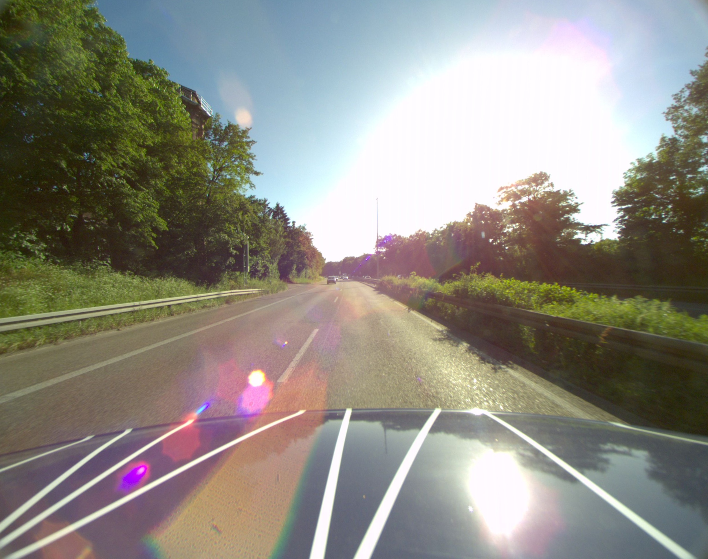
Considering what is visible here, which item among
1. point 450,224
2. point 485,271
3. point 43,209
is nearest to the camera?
point 43,209

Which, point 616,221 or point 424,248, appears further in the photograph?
point 424,248

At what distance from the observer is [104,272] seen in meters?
12.9

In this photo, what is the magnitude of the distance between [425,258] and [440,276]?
9.78 metres

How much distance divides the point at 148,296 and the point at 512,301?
15529 millimetres

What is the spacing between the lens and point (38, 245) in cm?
1083

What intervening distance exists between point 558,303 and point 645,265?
20.1 metres

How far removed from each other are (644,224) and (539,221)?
9534mm

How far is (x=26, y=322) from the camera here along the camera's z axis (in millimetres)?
6428

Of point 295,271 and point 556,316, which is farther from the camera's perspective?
point 295,271

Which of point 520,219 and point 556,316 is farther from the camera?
point 520,219

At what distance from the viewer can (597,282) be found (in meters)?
21.5

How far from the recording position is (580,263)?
24.3m

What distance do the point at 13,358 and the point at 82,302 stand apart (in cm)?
514

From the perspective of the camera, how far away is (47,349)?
6.64 m

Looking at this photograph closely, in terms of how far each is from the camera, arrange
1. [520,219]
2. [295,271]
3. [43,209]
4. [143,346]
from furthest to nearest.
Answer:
[295,271], [520,219], [43,209], [143,346]

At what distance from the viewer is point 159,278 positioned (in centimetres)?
1687

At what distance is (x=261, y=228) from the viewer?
88.4ft

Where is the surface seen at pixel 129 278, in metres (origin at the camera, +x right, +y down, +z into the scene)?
(-12.87, -0.04, 14.85)

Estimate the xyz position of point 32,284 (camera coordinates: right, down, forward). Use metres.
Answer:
(-11.98, 0.19, 9.59)

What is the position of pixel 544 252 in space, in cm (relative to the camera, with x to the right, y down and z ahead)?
(2105, -301, 2950)

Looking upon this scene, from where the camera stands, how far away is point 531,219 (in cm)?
2874

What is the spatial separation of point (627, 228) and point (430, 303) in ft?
55.4
